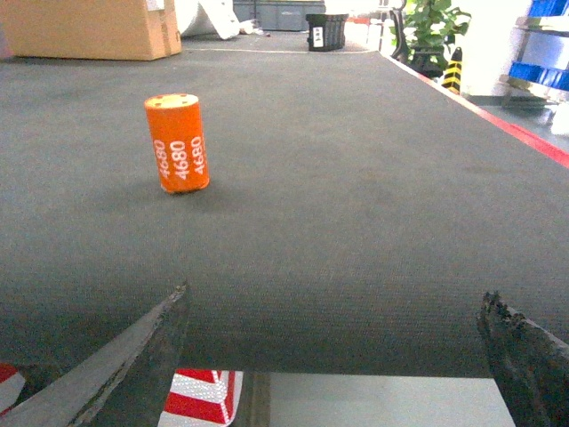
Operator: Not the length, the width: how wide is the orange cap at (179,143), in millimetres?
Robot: Roughly 43 mm.
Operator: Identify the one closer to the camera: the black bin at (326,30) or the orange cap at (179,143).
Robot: The orange cap.
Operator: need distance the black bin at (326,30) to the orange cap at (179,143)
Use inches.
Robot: Roughly 50.6 in.
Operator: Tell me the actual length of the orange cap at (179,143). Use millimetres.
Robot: Roughly 84 mm.
